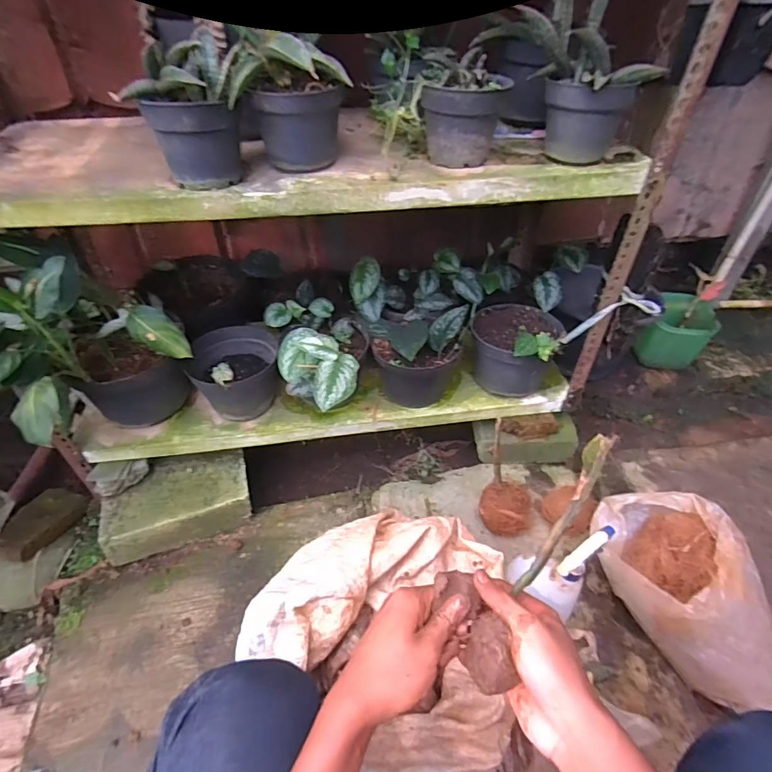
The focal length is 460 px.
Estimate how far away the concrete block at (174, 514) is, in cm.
91.3
